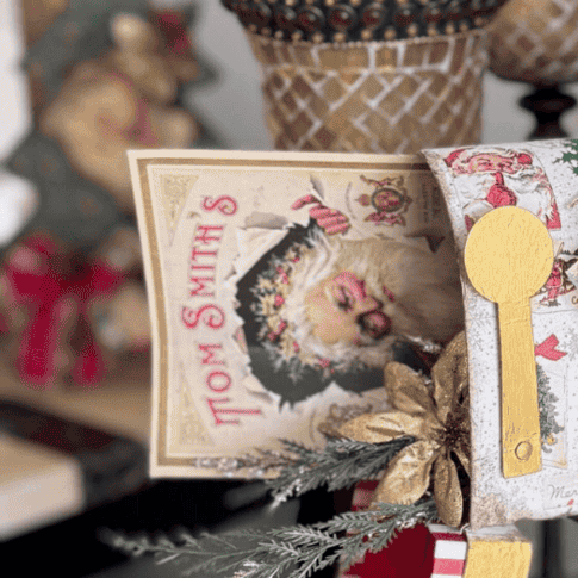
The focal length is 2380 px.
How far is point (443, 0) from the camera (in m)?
0.948
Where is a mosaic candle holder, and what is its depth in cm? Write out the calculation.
Position in the image: (371, 43)
Endpoints: (248, 36), (485, 49)
Size in the image = √((485 − 248)² + (49 − 36)²) = 237 px
Real size ≈ 9.7 cm
Depth = focal length × real size ÷ size in the image = 2380 × 9.7 ÷ 237 = 97.4 cm
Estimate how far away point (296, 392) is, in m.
0.951
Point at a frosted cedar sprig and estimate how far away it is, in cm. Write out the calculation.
Position in the image: (278, 548)
Endpoints: (110, 545), (436, 519)
Size in the image = √((436 − 110)² + (545 − 519)²) = 327 px
Real size ≈ 12.5 cm
Depth = focal length × real size ÷ size in the image = 2380 × 12.5 ÷ 327 = 91.0 cm
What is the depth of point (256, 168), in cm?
92.5
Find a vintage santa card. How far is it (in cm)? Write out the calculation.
Position in the image: (283, 292)
Endpoints: (150, 451), (421, 163)
Size in the image = √((421 − 150)² + (451 − 163)²) = 395 px
Real size ≈ 15.5 cm
Depth = focal length × real size ÷ size in the image = 2380 × 15.5 ÷ 395 = 93.4 cm
